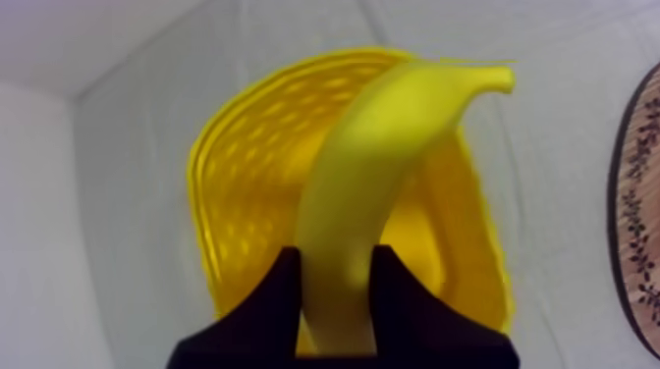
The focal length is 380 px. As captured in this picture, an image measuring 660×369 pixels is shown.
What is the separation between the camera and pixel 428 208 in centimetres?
31.1

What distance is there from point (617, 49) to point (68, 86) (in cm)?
71.2

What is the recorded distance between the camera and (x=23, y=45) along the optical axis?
1.161ft

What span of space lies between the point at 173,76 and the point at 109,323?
1.117 ft

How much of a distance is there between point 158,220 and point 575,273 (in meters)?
0.430

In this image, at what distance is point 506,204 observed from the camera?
29.7cm

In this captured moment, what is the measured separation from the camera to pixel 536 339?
10.83 inches

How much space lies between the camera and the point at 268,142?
308 mm

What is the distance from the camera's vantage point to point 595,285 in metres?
0.262

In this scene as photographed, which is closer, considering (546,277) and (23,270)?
(546,277)

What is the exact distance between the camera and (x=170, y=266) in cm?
39.5

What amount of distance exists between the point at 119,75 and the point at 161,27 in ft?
0.327

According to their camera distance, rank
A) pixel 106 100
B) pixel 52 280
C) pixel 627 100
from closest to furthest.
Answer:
pixel 627 100
pixel 52 280
pixel 106 100

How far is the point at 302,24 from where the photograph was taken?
0.381m

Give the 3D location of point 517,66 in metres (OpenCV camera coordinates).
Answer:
(0.169, -0.110, 0.301)

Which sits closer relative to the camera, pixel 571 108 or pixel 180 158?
pixel 571 108

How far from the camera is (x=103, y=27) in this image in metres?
0.400

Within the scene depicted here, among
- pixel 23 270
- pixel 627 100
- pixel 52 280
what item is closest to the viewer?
pixel 627 100

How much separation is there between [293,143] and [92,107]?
1.230 feet

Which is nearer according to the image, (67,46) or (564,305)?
(564,305)

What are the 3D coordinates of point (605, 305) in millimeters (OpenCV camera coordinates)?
(241, 104, 256)

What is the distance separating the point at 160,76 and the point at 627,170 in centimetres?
51.8

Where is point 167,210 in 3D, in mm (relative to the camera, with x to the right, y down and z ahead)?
(-183, 26, 401)
